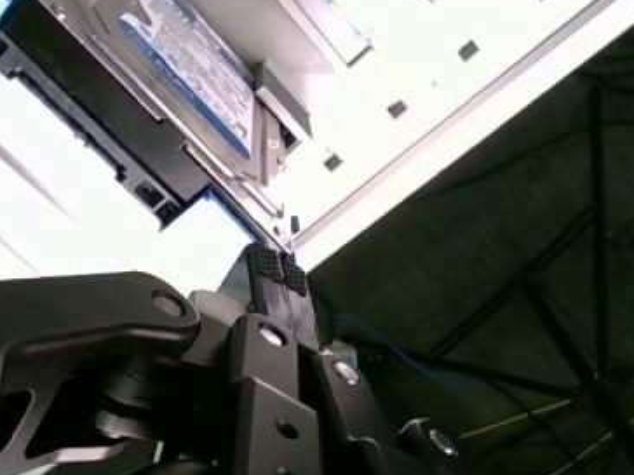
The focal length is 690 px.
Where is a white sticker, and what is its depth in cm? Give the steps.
Position in the image: (176, 40)
Opposite edges: (140, 1), (254, 123)
Size in pixels = √((254 − 140)² + (123 − 1)²) = 167 px
Physical size ≈ 5.8 cm
Distance from the camera = focal length × physical size / size in pixels = 690 × 5.8 / 167 = 24.0 cm
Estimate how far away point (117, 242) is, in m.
0.38
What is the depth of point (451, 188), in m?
1.21
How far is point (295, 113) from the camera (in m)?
0.30
